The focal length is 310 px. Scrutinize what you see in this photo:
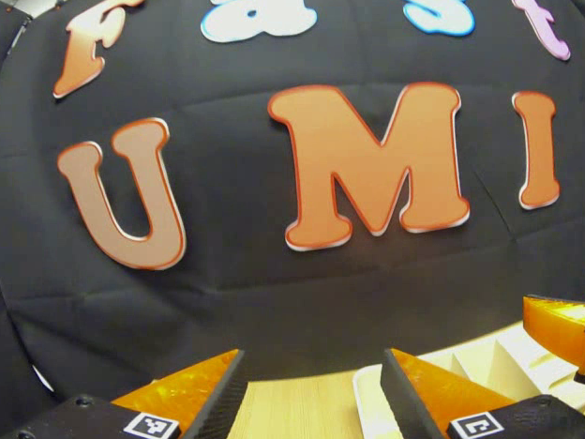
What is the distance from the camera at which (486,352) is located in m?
0.375

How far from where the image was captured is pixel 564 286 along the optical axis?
48.4 cm

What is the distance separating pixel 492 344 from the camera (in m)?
0.373

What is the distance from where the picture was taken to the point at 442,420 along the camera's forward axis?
7.2cm

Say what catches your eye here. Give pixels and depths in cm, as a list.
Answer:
- wooden table (284, 431): 40.1 cm

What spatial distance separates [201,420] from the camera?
79 mm

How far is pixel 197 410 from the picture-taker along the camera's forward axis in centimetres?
8.6

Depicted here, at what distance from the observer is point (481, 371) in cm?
37.3
